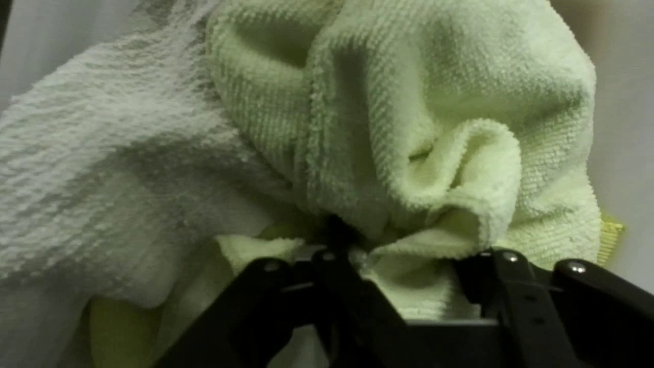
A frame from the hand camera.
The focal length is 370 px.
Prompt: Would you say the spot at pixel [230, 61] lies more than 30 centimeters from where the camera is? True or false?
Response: False

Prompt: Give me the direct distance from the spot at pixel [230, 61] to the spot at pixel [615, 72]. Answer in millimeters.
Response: 196 millimeters

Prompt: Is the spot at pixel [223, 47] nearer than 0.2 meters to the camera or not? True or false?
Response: True

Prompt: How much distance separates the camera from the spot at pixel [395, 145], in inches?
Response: 4.6 inches

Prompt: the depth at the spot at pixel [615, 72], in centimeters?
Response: 19.5 centimeters

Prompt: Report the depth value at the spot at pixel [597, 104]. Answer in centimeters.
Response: 19.8 centimeters

